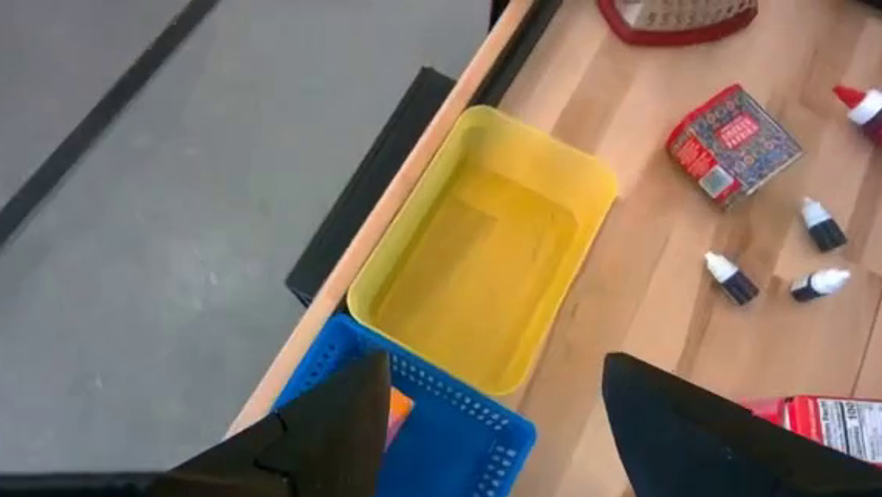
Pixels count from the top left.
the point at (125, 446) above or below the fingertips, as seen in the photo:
below
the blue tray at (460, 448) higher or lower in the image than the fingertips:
lower
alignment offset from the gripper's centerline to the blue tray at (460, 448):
left 0.5 cm, down 18.0 cm
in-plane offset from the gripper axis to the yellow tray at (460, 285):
left 0.5 cm, down 8.2 cm
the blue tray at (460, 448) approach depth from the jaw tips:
20.5 cm
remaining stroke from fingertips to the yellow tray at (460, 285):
27.9 cm
